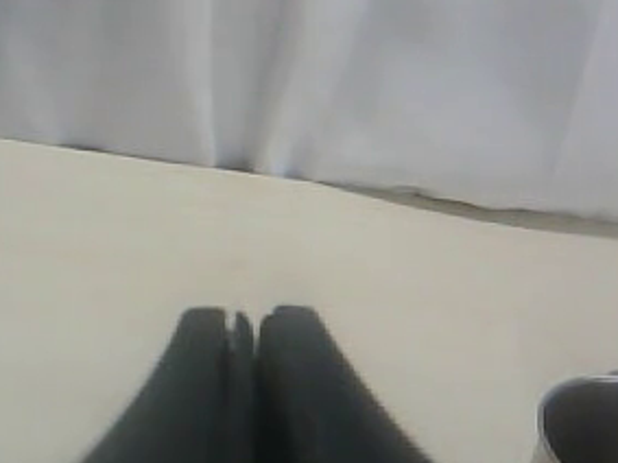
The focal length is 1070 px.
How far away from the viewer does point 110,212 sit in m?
0.612

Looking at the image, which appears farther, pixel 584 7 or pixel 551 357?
pixel 584 7

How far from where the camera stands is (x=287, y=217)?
2.117 feet

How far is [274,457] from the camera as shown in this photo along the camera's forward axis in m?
0.095

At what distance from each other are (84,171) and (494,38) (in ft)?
0.860

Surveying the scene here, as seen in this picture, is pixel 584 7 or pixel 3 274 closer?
pixel 3 274

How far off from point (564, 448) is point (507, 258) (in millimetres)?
263

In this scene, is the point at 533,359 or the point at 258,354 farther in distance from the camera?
the point at 533,359

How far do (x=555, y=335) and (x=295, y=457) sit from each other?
513mm

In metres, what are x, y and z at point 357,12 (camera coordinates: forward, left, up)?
(0.629, -0.029, 0.130)

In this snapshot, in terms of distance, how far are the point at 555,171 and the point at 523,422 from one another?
0.228 meters

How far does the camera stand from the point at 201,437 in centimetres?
8.7

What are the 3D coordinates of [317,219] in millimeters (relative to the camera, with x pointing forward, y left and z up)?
(650, -5, 7)

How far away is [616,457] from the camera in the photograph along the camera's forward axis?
0.412 m

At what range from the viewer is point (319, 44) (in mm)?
630

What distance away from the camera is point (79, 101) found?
650 millimetres

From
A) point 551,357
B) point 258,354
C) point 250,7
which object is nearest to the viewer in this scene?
point 258,354

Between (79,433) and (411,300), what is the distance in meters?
0.210

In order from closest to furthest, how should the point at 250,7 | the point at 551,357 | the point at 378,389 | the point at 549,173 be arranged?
1. the point at 378,389
2. the point at 551,357
3. the point at 250,7
4. the point at 549,173

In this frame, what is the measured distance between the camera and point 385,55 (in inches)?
25.52

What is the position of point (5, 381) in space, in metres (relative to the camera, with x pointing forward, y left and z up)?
(0.465, 0.131, -0.064)

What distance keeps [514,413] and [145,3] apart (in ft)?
1.012

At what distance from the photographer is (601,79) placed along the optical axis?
0.661 m
